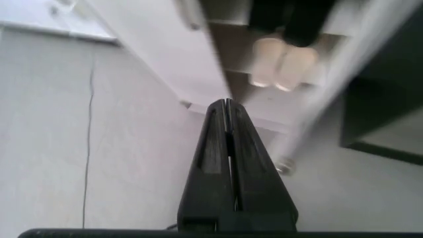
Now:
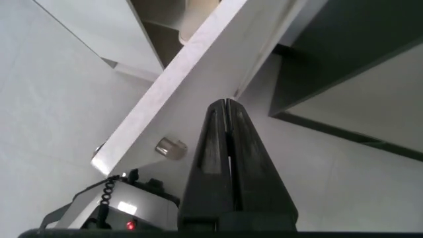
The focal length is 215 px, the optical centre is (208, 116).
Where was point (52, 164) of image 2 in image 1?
[138, 193]
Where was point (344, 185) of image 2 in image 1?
out of view
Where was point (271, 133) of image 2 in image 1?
[344, 165]
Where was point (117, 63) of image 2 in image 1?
[191, 104]
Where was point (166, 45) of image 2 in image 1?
[233, 86]
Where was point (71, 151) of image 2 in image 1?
[153, 181]
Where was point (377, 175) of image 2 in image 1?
out of view
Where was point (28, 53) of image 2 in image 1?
[123, 101]
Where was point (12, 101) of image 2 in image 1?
[111, 140]
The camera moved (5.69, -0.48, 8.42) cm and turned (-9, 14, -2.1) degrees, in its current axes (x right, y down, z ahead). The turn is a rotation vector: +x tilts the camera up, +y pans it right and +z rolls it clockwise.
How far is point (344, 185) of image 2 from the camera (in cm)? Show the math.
In image 1: out of view, so can't triangulate
Estimated depth ~ 94.9 cm
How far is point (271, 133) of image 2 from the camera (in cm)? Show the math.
In image 1: (344, 165)
Lens distortion: small
Corrected for the turn = (344, 165) rotated by (9, -14, 2.1) degrees = (276, 130)
Parallax in x = 276 - 271 = 5 px, too small to triangulate
Estimated depth ~ 96.8 cm
